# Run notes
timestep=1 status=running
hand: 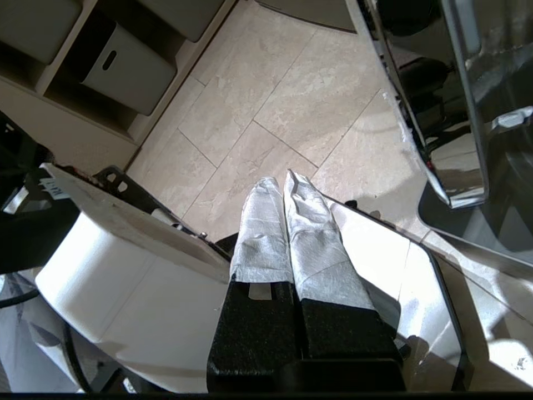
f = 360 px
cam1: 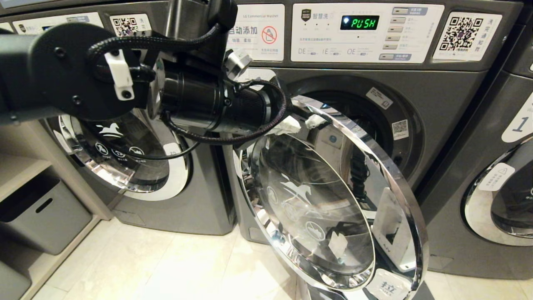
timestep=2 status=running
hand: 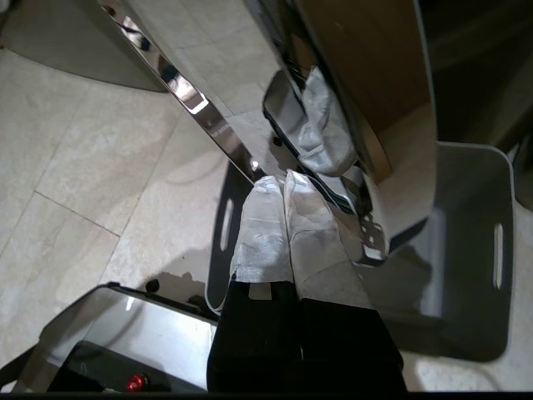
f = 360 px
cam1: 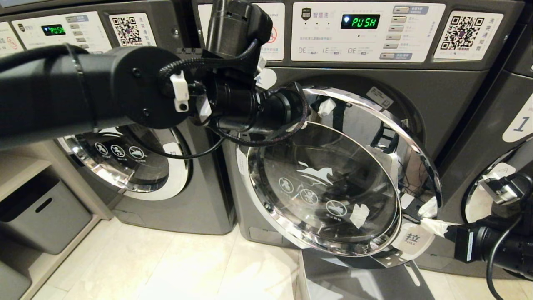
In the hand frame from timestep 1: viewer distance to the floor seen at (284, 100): 116.0cm.
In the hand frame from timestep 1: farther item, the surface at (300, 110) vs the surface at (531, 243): The surface at (300, 110).
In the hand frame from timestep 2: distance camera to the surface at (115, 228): 90.7cm.
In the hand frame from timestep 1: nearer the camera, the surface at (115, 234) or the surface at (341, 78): The surface at (115, 234).
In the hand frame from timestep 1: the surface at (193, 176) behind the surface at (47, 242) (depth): 108.5cm.
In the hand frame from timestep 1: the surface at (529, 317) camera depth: 66.1cm.
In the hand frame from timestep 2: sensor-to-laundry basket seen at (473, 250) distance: 53.6cm.
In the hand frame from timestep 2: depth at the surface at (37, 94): 109.6cm.
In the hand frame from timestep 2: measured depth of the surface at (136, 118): 97.5cm.
